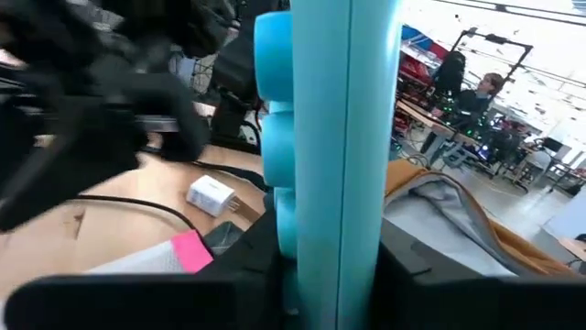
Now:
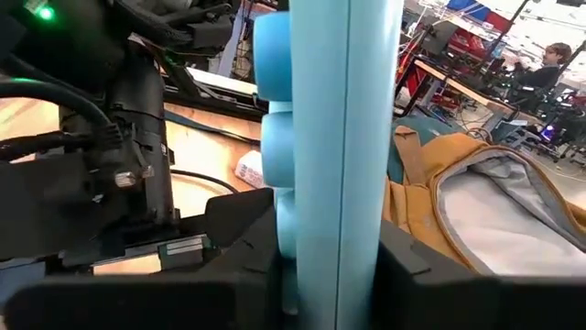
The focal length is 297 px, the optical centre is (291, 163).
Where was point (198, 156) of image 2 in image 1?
[146, 182]
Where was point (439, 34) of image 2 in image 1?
hidden
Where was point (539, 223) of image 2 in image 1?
[470, 241]
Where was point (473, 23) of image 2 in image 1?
[419, 52]
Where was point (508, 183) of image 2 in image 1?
[444, 205]
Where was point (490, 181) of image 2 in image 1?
[429, 203]
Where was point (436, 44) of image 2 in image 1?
hidden
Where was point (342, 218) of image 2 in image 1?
moved
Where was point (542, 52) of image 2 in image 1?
[477, 80]
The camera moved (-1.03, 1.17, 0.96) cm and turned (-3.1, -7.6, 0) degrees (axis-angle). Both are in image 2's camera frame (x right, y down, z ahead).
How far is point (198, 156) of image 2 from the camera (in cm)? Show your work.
Same point in image 1: (146, 182)
Lens distortion: small
Corrected for the turn = (146, 182) rotated by (3.1, 7.6, 0) degrees = (192, 165)
Shift in y = 165 - 156 = 9 px, too small to triangulate
Estimated depth ≈ 37.3 cm
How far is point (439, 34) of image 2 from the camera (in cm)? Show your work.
Same point in image 1: hidden, so can't triangulate
Estimated depth ≈ 328.5 cm
